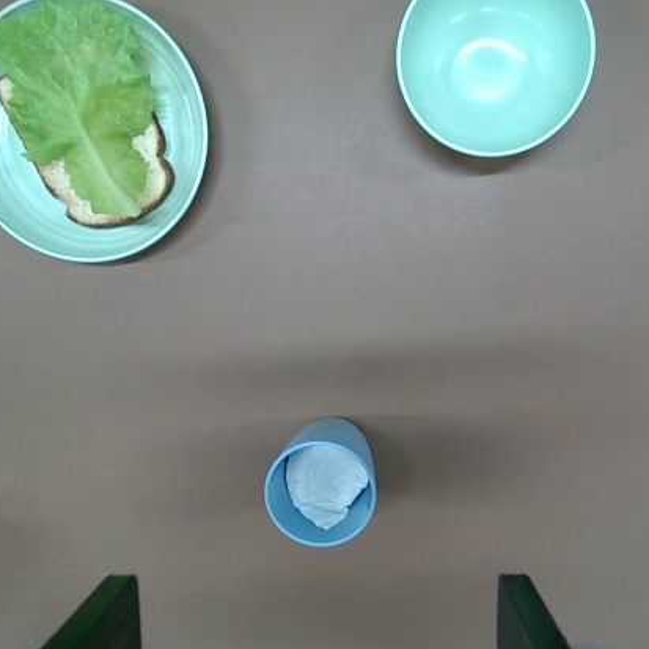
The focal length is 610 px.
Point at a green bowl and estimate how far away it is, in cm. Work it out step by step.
Position in the image: (495, 51)
Edge pixels: (396, 65), (593, 65)
Apparent span = 593 − 396 = 197 px
True span ≈ 13.5 cm
Distance = focal length × true span ÷ apparent span = 610 × 13.5 ÷ 197 = 41.8 cm
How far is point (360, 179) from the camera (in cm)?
48.6
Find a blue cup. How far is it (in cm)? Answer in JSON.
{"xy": [333, 432], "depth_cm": 46.1}
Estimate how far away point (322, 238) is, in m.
0.496
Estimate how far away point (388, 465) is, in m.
0.531
